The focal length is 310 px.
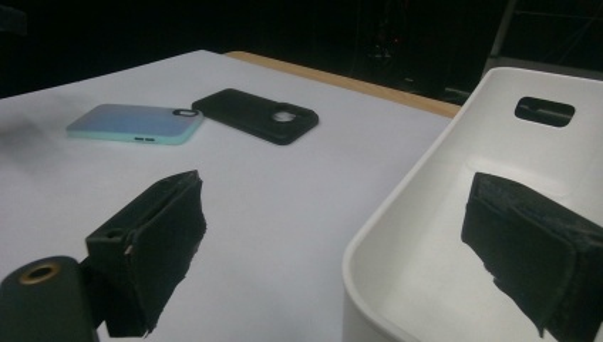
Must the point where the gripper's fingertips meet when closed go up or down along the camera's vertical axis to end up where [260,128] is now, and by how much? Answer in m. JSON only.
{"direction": "up", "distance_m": 0.057}

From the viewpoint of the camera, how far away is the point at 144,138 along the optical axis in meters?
0.350

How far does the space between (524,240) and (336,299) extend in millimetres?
145

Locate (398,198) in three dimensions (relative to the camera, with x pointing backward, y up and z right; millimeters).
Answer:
(-131, -12, 42)

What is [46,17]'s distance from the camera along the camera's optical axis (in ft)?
2.890

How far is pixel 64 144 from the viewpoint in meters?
0.349

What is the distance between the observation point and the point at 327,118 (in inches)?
15.69

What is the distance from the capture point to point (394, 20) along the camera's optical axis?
186.8cm

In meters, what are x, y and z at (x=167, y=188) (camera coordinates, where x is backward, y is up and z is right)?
(-0.083, -0.005, -0.036)

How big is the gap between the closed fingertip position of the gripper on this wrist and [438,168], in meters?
0.109

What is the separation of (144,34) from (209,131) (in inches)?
40.16

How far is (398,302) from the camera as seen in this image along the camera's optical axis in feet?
0.630

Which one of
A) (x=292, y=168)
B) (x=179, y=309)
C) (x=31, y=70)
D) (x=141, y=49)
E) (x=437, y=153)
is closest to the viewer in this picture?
(x=437, y=153)

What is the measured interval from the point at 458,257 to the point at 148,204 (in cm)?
21.5

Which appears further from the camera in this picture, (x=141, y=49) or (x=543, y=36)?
(x=543, y=36)

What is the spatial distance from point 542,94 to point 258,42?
1515 millimetres

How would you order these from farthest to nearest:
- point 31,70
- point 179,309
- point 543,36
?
1. point 543,36
2. point 31,70
3. point 179,309

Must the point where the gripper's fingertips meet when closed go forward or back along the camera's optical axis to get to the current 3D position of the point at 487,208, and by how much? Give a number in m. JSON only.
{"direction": "back", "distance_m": 0.033}

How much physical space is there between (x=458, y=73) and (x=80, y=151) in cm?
169.0

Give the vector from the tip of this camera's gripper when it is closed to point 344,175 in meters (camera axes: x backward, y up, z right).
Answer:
(-0.187, 0.004, 0.034)

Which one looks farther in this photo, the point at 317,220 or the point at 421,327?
the point at 317,220

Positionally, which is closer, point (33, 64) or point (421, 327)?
point (421, 327)

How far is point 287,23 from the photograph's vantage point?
1515 mm

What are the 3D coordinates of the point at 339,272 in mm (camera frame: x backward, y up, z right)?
(-211, -69, 27)

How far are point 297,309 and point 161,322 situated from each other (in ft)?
0.270

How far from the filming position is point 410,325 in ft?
0.595

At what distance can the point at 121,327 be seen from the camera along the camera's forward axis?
0.069 metres
